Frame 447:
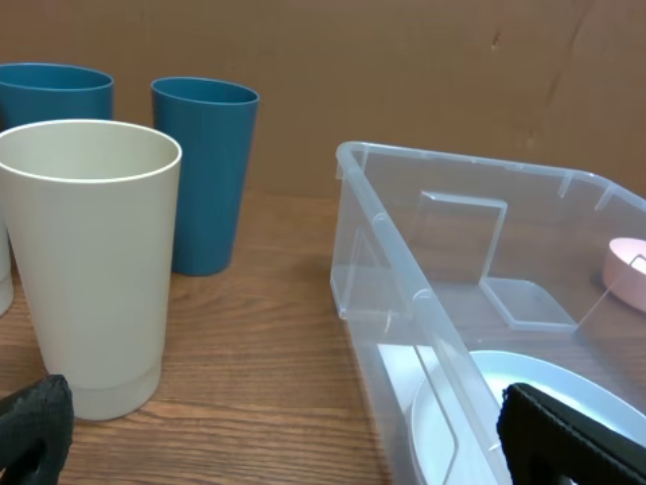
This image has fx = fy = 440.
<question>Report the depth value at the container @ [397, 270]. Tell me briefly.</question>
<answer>The container @ [397, 270] sits 9.3 inches from the camera.</answer>
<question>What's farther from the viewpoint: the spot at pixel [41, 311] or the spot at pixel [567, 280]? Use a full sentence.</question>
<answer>Between the spot at pixel [567, 280] and the spot at pixel [41, 311], the one that lies farther from the camera is the spot at pixel [567, 280].</answer>
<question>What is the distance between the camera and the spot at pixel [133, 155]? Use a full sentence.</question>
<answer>In camera coordinates, the spot at pixel [133, 155] has a depth of 9.7 inches.</answer>
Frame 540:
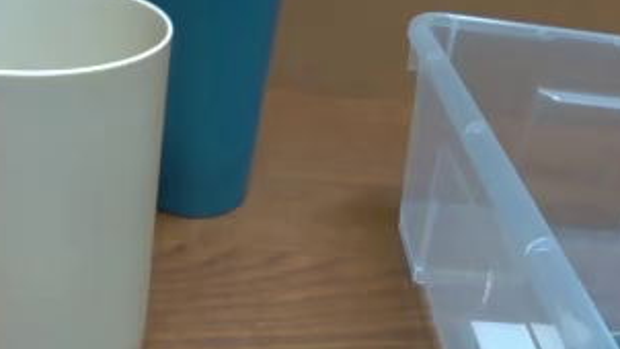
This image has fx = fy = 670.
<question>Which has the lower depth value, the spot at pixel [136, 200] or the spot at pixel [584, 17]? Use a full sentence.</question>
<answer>Looking at the spot at pixel [136, 200] and the spot at pixel [584, 17], the camera sits closer to the spot at pixel [136, 200].</answer>
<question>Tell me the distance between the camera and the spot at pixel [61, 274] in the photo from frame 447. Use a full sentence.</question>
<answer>Relative to the camera, the spot at pixel [61, 274] in the photo from frame 447 sits at a depth of 7.9 inches.</answer>
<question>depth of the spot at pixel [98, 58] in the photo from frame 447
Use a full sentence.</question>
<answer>The range from the camera to the spot at pixel [98, 58] in the photo from frame 447 is 19.7 inches.</answer>
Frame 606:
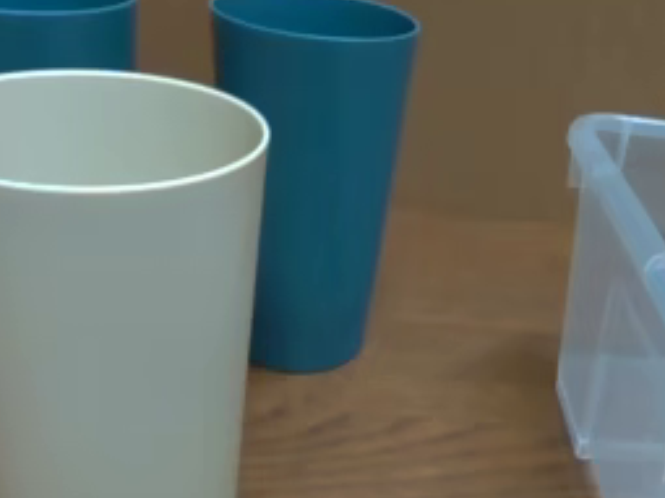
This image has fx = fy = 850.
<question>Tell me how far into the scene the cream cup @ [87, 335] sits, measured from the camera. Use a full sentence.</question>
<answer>From the lens, the cream cup @ [87, 335] is about 8.6 inches away.</answer>
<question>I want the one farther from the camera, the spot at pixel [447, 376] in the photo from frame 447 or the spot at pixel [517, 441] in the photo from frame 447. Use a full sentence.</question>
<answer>Of the pair the spot at pixel [447, 376] in the photo from frame 447 and the spot at pixel [517, 441] in the photo from frame 447, the one farther out is the spot at pixel [447, 376] in the photo from frame 447.</answer>
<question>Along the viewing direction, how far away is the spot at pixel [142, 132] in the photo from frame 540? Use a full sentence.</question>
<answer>The depth of the spot at pixel [142, 132] in the photo from frame 540 is 9.0 inches.</answer>
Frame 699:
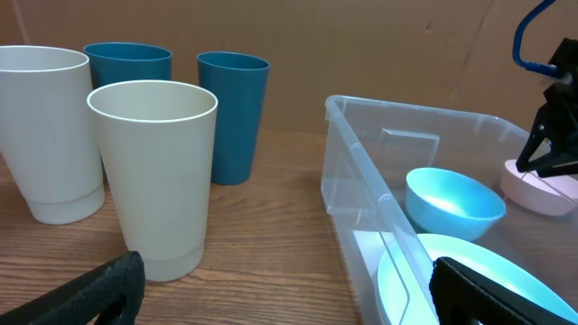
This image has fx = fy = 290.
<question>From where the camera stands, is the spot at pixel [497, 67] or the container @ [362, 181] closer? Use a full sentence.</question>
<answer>Checking the spot at pixel [497, 67] against the container @ [362, 181], the one with less depth is the container @ [362, 181].</answer>
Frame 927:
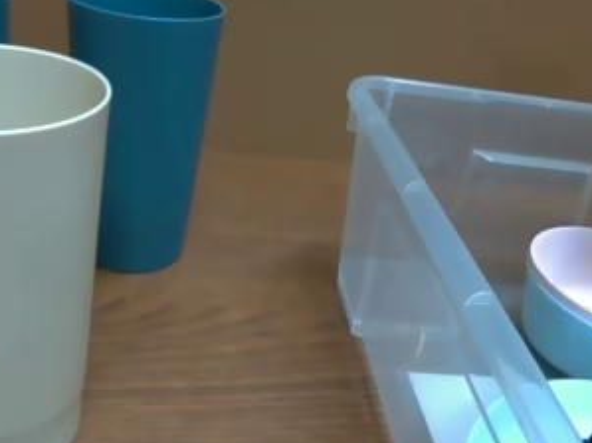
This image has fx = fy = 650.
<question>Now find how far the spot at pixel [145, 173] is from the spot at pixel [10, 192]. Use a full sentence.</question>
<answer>The spot at pixel [10, 192] and the spot at pixel [145, 173] sit about 7.1 inches from each other.</answer>
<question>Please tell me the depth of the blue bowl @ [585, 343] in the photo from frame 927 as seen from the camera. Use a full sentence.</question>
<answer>The blue bowl @ [585, 343] in the photo from frame 927 lies at roughly 13.9 inches from the camera.</answer>
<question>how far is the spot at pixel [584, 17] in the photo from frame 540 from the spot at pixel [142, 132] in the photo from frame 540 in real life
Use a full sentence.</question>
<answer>The spot at pixel [142, 132] in the photo from frame 540 and the spot at pixel [584, 17] in the photo from frame 540 are 19.1 inches apart.</answer>
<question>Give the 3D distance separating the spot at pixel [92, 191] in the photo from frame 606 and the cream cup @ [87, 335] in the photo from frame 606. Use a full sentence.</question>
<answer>A straight line from the spot at pixel [92, 191] in the photo from frame 606 to the cream cup @ [87, 335] in the photo from frame 606 would be 1.5 inches long.</answer>
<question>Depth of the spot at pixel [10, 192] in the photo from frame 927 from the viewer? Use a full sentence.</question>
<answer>The spot at pixel [10, 192] in the photo from frame 927 appears at a camera distance of 7.8 inches.</answer>
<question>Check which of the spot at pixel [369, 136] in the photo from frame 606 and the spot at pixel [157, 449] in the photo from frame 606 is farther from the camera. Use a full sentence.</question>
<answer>Between the spot at pixel [157, 449] in the photo from frame 606 and the spot at pixel [369, 136] in the photo from frame 606, the one that lies farther from the camera is the spot at pixel [369, 136] in the photo from frame 606.</answer>
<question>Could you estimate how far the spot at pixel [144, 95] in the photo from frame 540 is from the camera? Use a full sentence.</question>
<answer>The camera's distance to the spot at pixel [144, 95] in the photo from frame 540 comes out to 8.7 inches.</answer>
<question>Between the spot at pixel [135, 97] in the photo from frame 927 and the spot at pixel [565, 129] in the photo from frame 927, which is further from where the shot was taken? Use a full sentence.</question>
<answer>Out of the spot at pixel [565, 129] in the photo from frame 927 and the spot at pixel [135, 97] in the photo from frame 927, the one further from the camera is the spot at pixel [565, 129] in the photo from frame 927.</answer>
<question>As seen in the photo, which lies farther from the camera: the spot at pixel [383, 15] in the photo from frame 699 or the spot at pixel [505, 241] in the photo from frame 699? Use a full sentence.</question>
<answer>In terms of distance to the camera, between the spot at pixel [383, 15] in the photo from frame 699 and the spot at pixel [505, 241] in the photo from frame 699 the larger belongs to the spot at pixel [383, 15] in the photo from frame 699.</answer>
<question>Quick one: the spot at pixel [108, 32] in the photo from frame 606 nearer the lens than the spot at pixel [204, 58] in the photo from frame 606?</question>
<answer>yes</answer>
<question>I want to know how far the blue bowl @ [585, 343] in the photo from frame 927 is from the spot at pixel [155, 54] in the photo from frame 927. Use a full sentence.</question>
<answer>The Euclidean distance from the blue bowl @ [585, 343] in the photo from frame 927 to the spot at pixel [155, 54] in the photo from frame 927 measures 10.9 inches.</answer>
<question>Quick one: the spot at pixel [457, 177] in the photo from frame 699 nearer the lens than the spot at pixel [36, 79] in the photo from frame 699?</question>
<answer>no</answer>
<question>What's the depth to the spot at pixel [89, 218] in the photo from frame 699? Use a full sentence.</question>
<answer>Relative to the camera, the spot at pixel [89, 218] in the photo from frame 699 sits at a depth of 12.8 inches.</answer>
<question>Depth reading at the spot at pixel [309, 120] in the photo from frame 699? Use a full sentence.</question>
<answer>The distance from the camera to the spot at pixel [309, 120] in the photo from frame 699 is 24.2 inches.</answer>
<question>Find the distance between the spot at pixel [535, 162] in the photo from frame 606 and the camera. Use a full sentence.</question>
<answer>The distance from the camera to the spot at pixel [535, 162] in the photo from frame 606 is 23.5 inches.</answer>
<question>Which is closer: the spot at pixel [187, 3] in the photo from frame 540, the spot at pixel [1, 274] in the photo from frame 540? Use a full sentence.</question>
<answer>Depth-wise, of the spot at pixel [187, 3] in the photo from frame 540 and the spot at pixel [1, 274] in the photo from frame 540, the nearer is the spot at pixel [1, 274] in the photo from frame 540.</answer>
